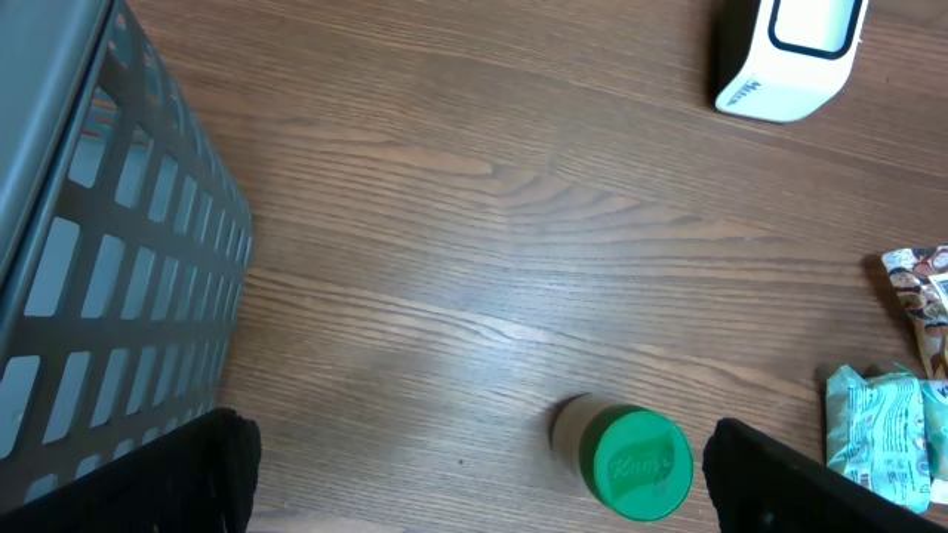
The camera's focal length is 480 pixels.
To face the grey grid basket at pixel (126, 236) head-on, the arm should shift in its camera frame up.
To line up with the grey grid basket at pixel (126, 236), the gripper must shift left.
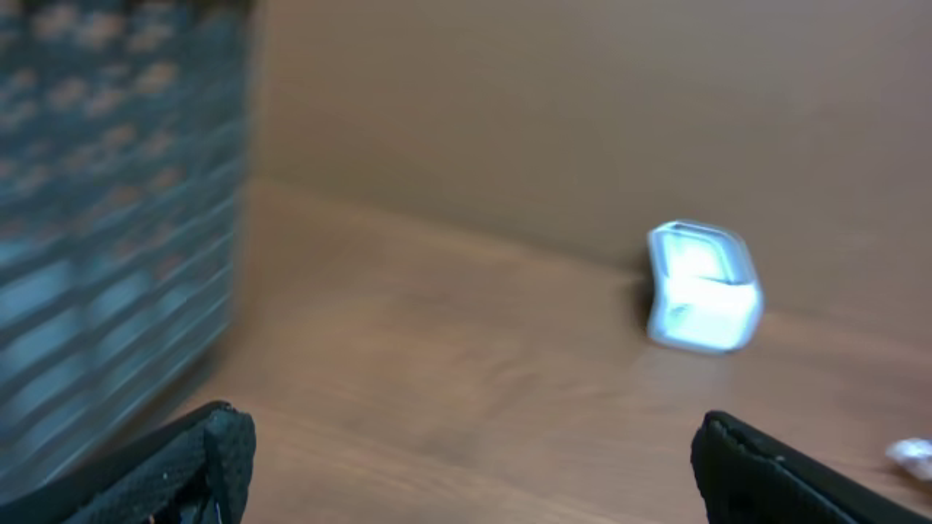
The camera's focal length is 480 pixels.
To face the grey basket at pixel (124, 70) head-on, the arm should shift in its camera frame up.
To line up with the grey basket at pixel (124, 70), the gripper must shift left.
